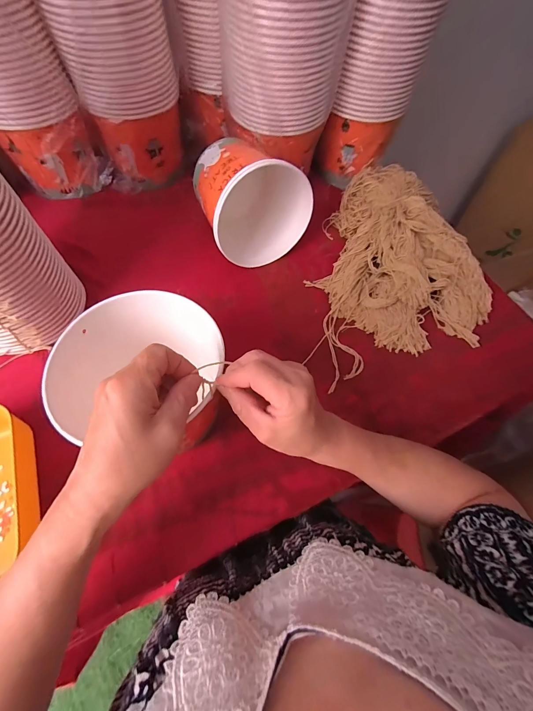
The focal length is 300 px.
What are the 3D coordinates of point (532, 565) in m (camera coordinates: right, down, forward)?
(0.204, 0.161, 0.229)

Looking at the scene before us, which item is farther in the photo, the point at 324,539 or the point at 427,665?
the point at 324,539

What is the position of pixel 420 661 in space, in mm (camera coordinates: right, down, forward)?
(89, 178, 173)

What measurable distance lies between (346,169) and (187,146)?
32.6 centimetres

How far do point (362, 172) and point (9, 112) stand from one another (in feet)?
1.872

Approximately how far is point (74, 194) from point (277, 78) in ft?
1.394

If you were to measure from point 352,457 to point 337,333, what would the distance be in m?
0.222

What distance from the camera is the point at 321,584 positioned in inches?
9.17

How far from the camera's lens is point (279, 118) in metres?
0.467

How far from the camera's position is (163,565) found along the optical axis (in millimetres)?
327

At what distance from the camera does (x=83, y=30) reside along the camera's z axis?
0.401m

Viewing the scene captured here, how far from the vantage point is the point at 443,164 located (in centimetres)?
144.9

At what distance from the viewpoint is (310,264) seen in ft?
1.725

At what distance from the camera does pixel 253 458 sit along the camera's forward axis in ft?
1.209

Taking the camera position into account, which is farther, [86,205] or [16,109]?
[86,205]

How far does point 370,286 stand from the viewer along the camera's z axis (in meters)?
0.492

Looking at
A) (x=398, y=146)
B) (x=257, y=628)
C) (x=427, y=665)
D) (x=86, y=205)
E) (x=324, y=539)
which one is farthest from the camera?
(x=398, y=146)

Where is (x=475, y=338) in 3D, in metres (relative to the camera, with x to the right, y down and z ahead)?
(0.322, -0.027, 0.460)

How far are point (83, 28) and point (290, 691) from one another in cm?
72.0

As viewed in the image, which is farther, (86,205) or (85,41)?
(86,205)

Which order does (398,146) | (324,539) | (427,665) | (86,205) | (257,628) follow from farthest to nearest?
(398,146) → (86,205) → (324,539) → (257,628) → (427,665)

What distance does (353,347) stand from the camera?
45.3 cm

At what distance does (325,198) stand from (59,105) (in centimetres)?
46.7
